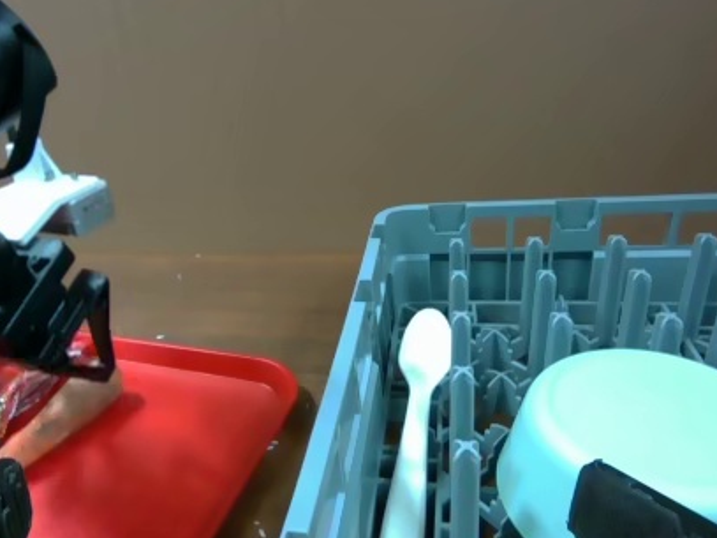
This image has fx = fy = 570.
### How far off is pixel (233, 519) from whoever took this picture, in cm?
About 31.7 centimetres.

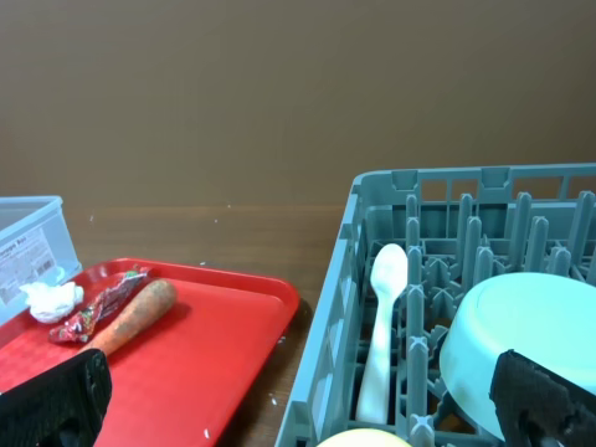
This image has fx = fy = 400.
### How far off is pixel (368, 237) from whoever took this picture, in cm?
About 45.0 centimetres.

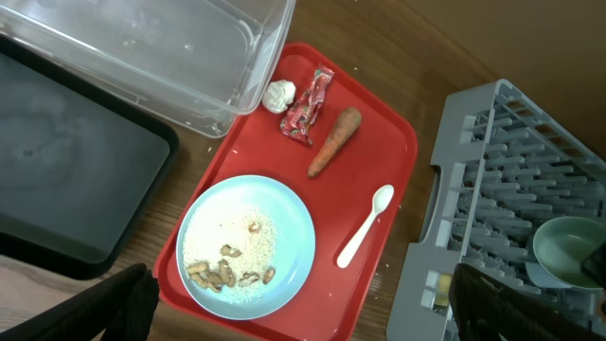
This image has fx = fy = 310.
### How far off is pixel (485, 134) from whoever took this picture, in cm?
About 49.7 centimetres.

